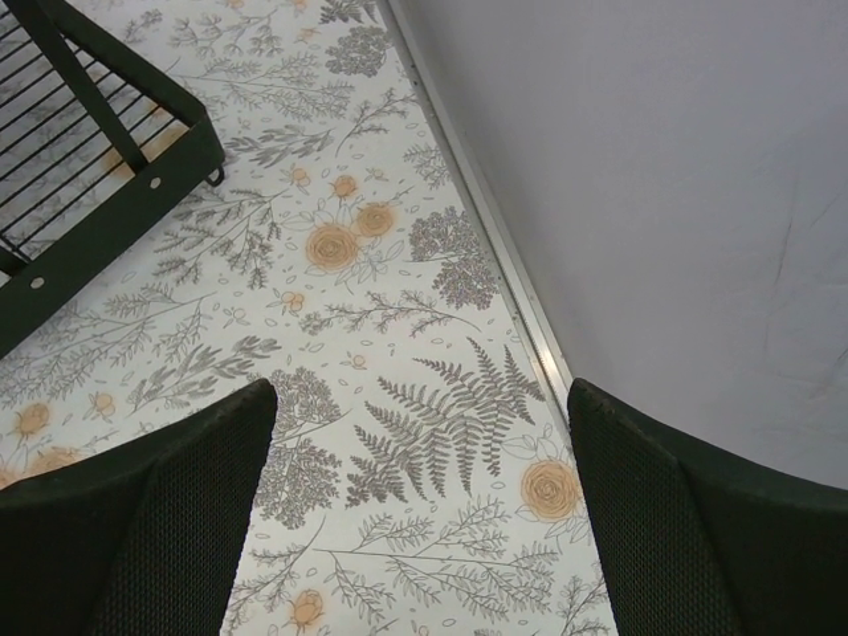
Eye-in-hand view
(1) Need depth of the flowered table cover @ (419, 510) from the camera. (Unit: centimeters) Format: JSON
Solution: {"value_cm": 34.3}
(2) Which side of the fingers is the flowered table cover on, and how far over in centimeters? Format: JSON Positive means left.
Solution: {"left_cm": 0.2}
